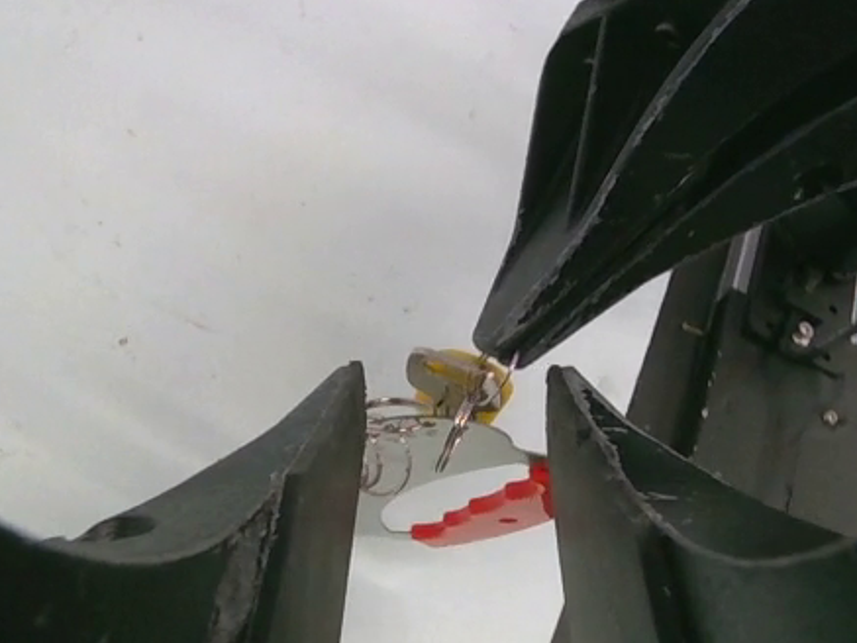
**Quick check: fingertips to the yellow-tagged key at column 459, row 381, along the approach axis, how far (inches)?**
0.8 inches

